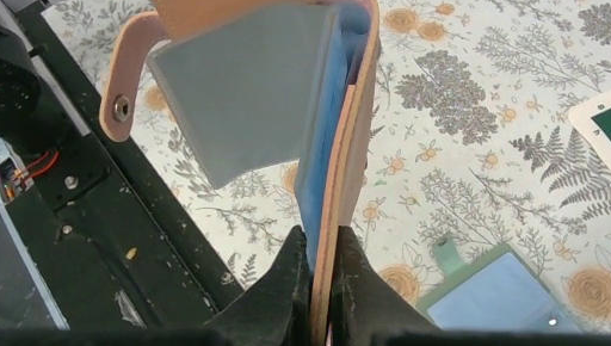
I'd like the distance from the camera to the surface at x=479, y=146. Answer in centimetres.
Approx. 52.0 centimetres

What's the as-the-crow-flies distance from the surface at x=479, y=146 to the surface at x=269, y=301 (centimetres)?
Approx. 46.9 centimetres

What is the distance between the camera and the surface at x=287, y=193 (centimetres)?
Approx. 53.0 centimetres

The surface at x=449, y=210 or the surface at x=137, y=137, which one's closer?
The surface at x=449, y=210

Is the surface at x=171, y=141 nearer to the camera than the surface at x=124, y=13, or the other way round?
The surface at x=171, y=141

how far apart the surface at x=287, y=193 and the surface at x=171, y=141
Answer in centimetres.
Approx. 15.5 centimetres

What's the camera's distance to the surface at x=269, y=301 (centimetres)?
Approx. 9.1 centimetres

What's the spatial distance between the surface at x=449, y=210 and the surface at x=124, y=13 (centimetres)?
Approx. 50.3 centimetres

